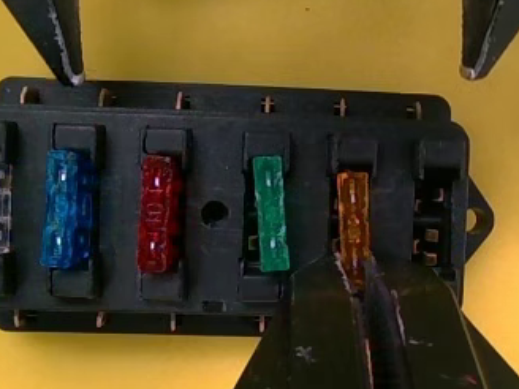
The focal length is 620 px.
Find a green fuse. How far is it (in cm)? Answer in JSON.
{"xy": [269, 179], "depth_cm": 11.4}
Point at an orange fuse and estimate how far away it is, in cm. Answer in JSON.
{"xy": [353, 184], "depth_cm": 11.4}
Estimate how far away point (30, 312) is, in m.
0.121
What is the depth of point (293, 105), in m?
0.123
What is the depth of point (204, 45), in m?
0.136
